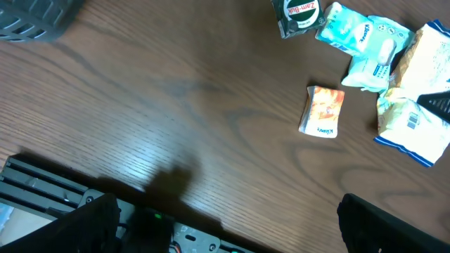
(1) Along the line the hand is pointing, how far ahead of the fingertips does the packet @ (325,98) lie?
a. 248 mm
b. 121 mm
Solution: a
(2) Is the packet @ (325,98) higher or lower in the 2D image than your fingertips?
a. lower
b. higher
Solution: b
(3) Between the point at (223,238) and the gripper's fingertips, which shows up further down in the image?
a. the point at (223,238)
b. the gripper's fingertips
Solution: a
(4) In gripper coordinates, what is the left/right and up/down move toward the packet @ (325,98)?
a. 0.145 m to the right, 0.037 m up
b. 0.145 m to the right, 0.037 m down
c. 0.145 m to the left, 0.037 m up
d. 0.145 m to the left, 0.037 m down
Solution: b
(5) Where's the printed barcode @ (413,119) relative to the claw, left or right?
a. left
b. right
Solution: b
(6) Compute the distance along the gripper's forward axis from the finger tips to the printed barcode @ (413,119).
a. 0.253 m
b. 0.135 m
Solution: a
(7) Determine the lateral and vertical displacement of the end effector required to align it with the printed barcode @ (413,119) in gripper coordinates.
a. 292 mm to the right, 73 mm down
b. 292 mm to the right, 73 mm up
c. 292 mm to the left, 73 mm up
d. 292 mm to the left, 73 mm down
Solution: a
